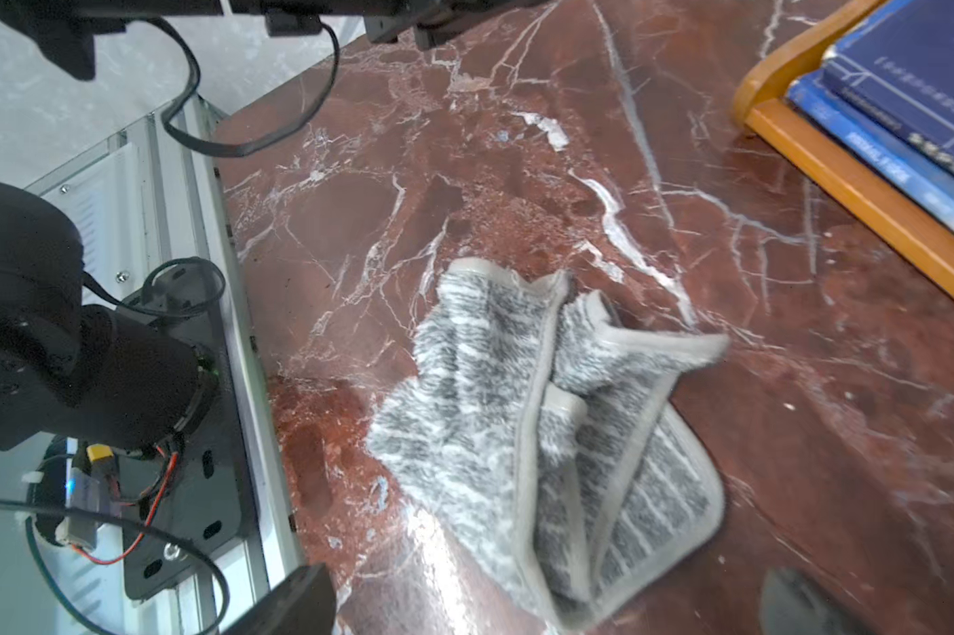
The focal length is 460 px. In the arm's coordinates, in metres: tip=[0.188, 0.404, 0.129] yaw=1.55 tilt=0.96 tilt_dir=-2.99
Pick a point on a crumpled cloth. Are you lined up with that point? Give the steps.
Crumpled cloth: pixel (526, 421)
Where the gripper would land, going straight down: (612, 581)
Error right in the image ≈ -0.027 m
Error up in the image ≈ 0.054 m
Image right, in the arm's axes = (cos(yaw), sin(yaw)) = (cos(1.55), sin(1.55)) = (0.021, 1.000)
Image up, in the arm's axes = (-sin(yaw), cos(yaw)) = (-1.000, 0.021)
Move = error right * image right + error up * image up = -0.027 * (0.021, 1.000) + 0.054 * (-1.000, 0.021) = (-0.055, -0.026) m
Goal = tip + move = (0.188, 0.404) + (-0.055, -0.026) = (0.133, 0.378) m
Length of the move = sqrt((-0.055)^2 + (-0.026)^2) = 0.061 m
Lined up (within 0.02 m)? 0.061 >= 0.02, so no
